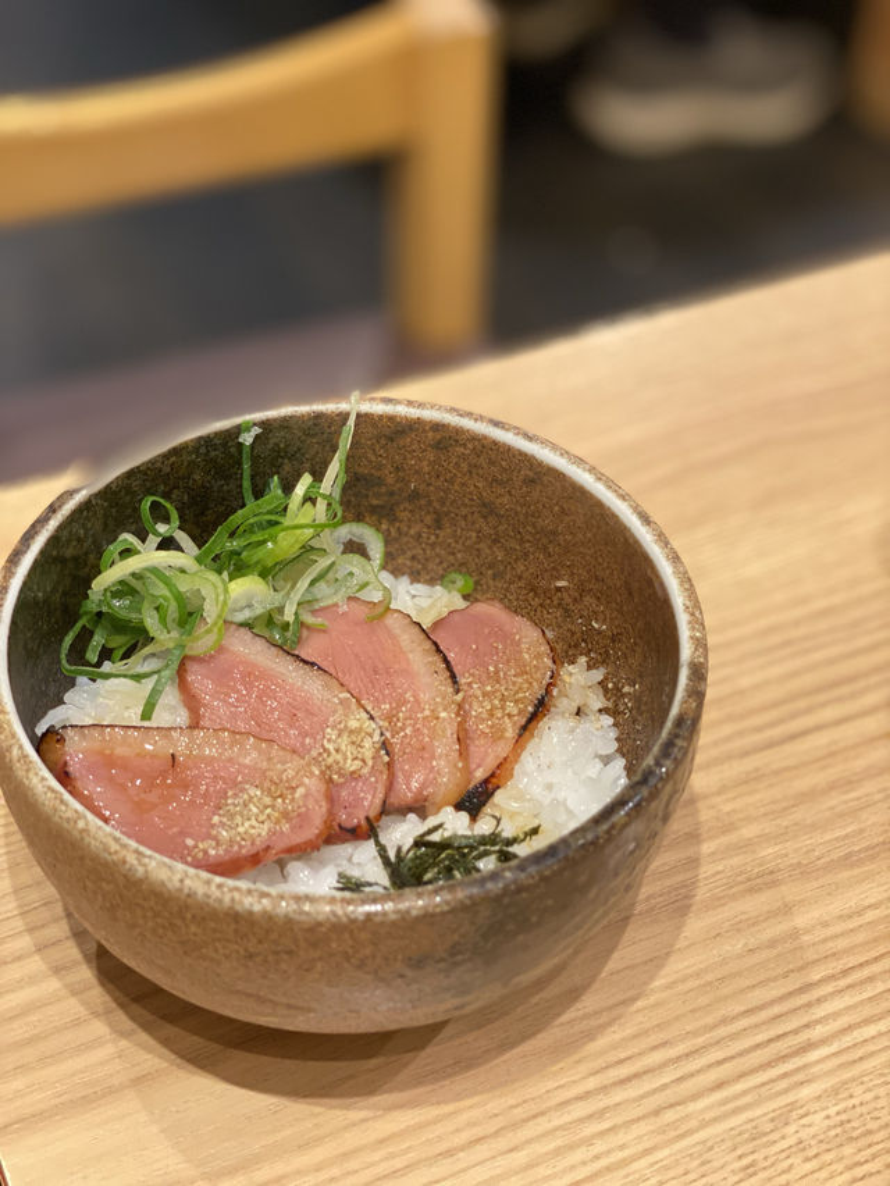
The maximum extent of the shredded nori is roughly 3.6 cm.
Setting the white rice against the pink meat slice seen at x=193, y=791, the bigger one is the white rice.
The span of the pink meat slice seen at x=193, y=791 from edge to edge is 2.3 cm.
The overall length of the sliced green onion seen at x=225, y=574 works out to 6.3 cm.
